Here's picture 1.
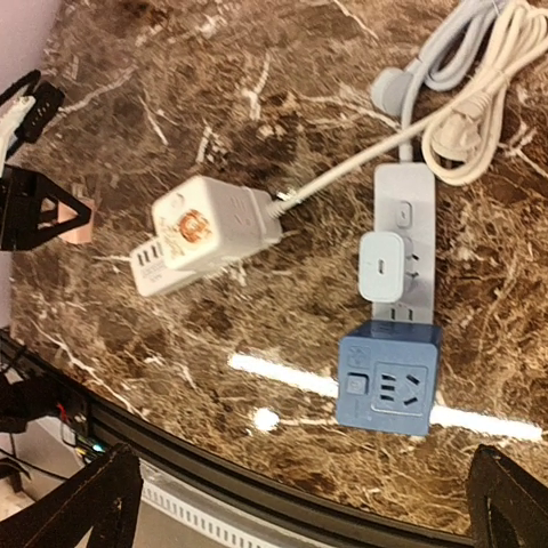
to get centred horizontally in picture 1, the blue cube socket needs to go left.
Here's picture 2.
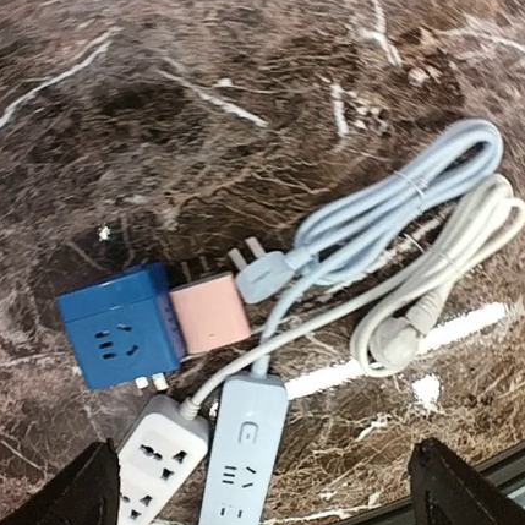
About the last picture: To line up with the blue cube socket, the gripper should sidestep left.
